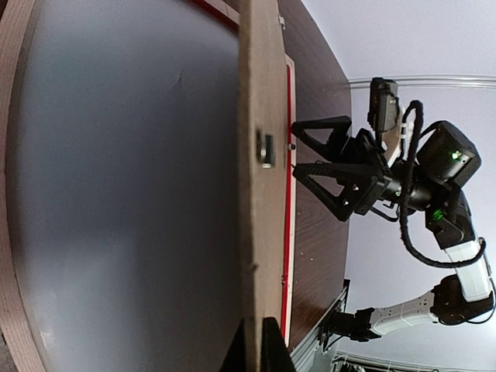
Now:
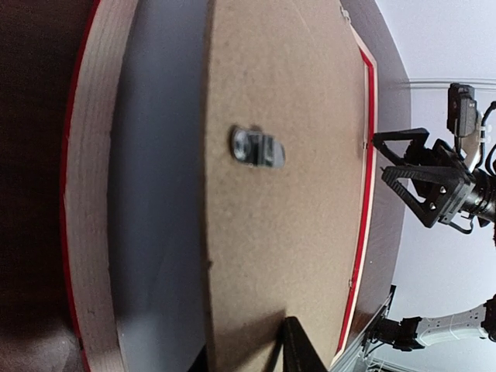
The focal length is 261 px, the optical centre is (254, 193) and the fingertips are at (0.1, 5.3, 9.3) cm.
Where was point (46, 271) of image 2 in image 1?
out of view
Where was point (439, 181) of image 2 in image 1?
[350, 179]
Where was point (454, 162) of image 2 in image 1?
[371, 157]
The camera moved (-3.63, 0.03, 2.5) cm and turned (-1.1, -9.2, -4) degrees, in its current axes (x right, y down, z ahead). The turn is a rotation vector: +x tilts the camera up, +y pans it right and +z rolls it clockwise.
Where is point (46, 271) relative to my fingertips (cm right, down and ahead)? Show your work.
In image 1: out of view, so can't triangulate
Estimated depth ~ 8.0 cm
Right of the camera ~ -8.5 cm
Down from the camera ~ 3.2 cm
Offset = (right, down, depth) - fingertips = (-8.5, 3.2, 8.0) - (0.1, 5.3, 9.3) = (-8.6, -2.1, -1.3) cm
Would the fingertips close on that exact spot? no
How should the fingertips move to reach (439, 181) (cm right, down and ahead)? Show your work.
In image 1: (350, 179)
Lens distortion: too large to triangulate
Estimated depth ~ 20.6 cm
Right of the camera ~ 17.6 cm
Down from the camera ~ -1.2 cm
Offset = (right, down, depth) - fingertips = (17.6, -1.2, 20.6) - (0.1, 5.3, 9.3) = (17.5, -6.5, 11.3) cm
Would the fingertips close on that exact spot? no
